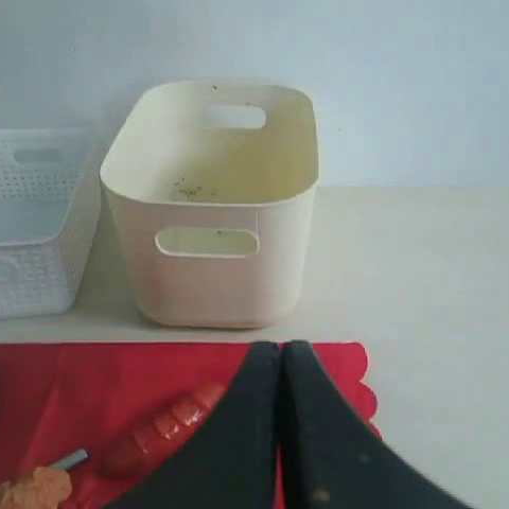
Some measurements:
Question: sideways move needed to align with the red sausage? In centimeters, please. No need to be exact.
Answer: Left: 8 cm

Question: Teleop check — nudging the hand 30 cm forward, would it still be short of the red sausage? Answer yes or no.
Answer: No

